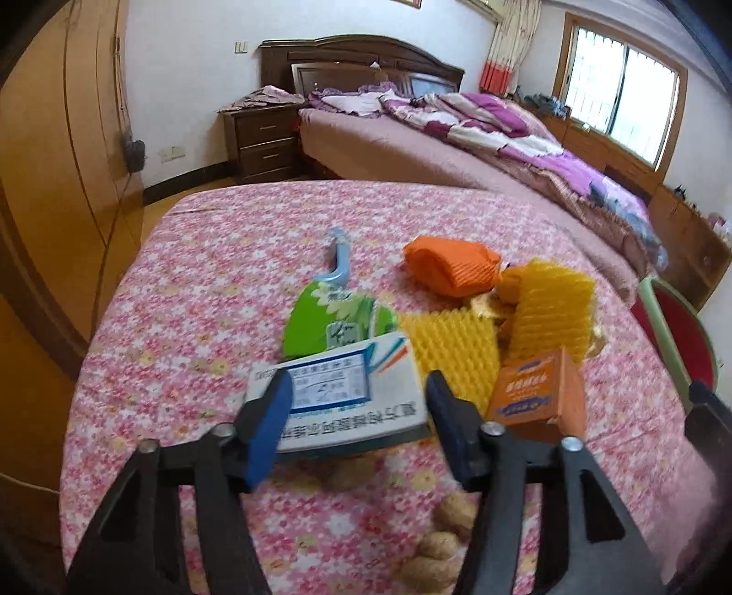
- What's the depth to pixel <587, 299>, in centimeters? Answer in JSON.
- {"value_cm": 14.2}
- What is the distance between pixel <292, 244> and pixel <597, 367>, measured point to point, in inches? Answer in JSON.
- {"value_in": 11.9}
